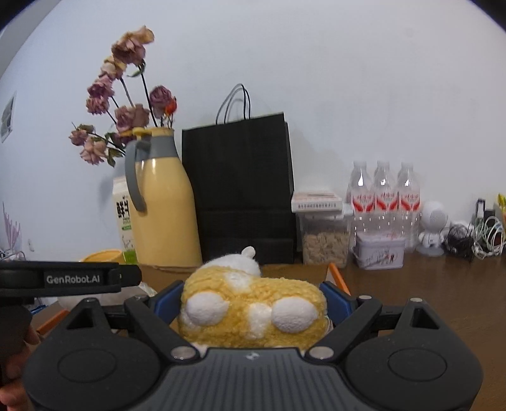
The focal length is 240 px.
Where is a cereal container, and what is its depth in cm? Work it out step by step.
Position in the image: (325, 230)
Endpoints: (302, 242), (350, 237)
Span in pixels = sqrt((350 - 302)**2 + (242 - 237)**2) = 48 px
Real span ~ 10.0 cm
Depth = focal length * real span / span in pixels = 240 * 10.0 / 48 = 50.0 cm
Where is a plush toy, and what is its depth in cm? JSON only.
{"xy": [231, 307], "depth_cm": 10.4}
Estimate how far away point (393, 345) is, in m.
0.054
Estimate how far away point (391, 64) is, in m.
0.428
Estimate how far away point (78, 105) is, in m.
0.681
